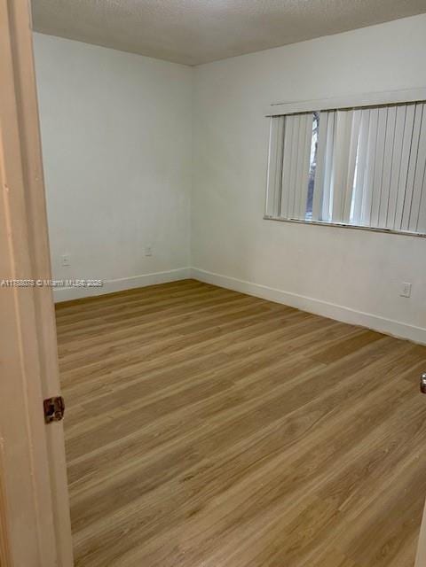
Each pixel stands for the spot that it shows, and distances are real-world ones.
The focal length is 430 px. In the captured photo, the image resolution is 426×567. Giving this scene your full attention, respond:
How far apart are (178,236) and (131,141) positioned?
1.26 m

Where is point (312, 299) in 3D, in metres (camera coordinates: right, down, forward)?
(0.99, 0.16, 4.25)

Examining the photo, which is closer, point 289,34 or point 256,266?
point 289,34

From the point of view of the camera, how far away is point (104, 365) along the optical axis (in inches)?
120

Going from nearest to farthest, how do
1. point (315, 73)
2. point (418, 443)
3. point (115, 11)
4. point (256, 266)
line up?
point (418, 443) → point (115, 11) → point (315, 73) → point (256, 266)

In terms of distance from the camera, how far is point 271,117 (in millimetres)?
4277

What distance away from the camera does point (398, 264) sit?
3.58 metres

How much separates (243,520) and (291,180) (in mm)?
3250

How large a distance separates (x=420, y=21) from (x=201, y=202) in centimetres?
281

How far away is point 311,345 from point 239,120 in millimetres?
2596

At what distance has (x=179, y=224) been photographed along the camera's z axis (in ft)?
17.4

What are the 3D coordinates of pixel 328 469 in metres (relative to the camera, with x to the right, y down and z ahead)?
(0.55, 0.88, 2.03)

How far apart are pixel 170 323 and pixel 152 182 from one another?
1.87 meters

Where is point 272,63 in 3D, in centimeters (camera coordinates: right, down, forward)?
(59, -216, 419)

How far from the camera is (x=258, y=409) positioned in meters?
2.52

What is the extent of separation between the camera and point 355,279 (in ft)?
12.8

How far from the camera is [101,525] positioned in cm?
168

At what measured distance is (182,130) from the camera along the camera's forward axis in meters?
5.07

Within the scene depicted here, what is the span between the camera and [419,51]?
10.6ft

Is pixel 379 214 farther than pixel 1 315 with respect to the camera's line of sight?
Yes

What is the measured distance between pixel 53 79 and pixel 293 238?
8.97 ft

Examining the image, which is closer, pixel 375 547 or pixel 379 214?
pixel 375 547

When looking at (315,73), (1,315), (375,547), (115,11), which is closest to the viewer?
(1,315)
